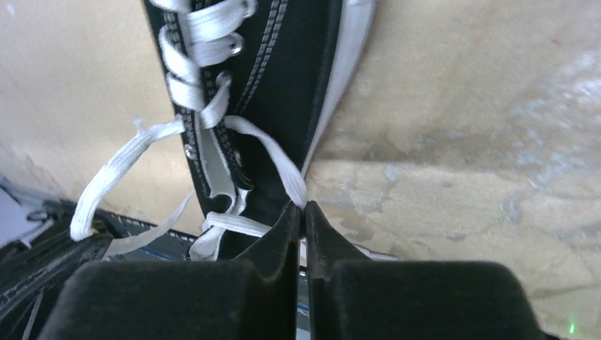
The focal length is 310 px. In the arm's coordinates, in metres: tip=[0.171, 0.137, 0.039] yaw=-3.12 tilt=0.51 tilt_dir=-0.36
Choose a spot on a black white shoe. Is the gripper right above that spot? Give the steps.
Black white shoe: at (259, 56)
Going straight down, the gripper lands at: (331, 167)
Gap right in the image ≈ -0.023 m
Gap up in the image ≈ 0.067 m
Image right, in the arm's axes = (cos(yaw), sin(yaw)) = (cos(-3.12), sin(-3.12)) = (-1.000, -0.022)
Image up, in the arm's axes = (-sin(yaw), cos(yaw)) = (0.022, -1.000)
Move = gap right × image right + gap up × image up = -0.023 × (-1.000, -0.022) + 0.067 × (0.022, -1.000) = (0.024, -0.066) m
Target = tip + move = (0.171, 0.137) + (0.024, -0.066) = (0.195, 0.071) m
Length of the move = √(0.024² + (-0.066)²) = 0.070 m
Lined up (within 0.02 m)? 0.070 ≥ 0.02, so no
